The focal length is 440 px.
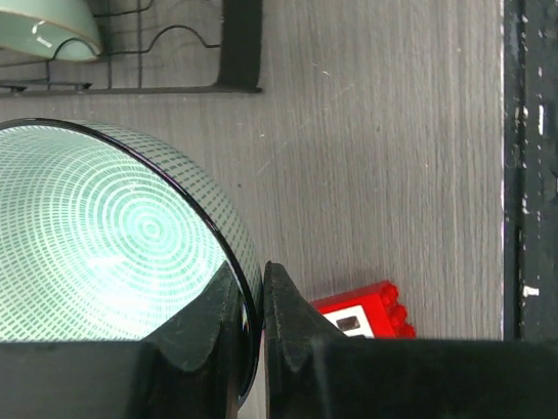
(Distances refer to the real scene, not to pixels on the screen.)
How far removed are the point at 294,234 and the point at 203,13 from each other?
0.20 meters

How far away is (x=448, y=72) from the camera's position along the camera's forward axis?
0.29m

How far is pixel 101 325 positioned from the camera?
169 millimetres

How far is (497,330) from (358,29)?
229mm

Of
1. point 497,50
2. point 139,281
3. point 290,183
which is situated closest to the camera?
point 139,281

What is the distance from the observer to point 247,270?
11.4 cm

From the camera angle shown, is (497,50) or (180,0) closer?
(497,50)

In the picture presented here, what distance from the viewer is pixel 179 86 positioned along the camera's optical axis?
391mm

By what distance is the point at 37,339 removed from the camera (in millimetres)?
160

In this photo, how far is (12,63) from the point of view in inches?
18.89

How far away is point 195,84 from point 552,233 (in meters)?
0.29

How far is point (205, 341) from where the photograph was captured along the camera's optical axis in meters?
0.07

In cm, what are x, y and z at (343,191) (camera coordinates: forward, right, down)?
(33.9, 4.8, -1.4)

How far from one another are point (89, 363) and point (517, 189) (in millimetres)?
304

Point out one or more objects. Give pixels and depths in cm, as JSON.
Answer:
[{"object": "pale green grid-patterned bowl", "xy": [90, 234], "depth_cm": 16.9}, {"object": "red block", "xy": [362, 307], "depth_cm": 31.3}]

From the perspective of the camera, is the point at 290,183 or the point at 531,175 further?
the point at 290,183

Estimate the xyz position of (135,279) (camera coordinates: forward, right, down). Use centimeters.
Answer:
(17.3, -5.7, 2.8)

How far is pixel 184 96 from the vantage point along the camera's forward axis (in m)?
0.39
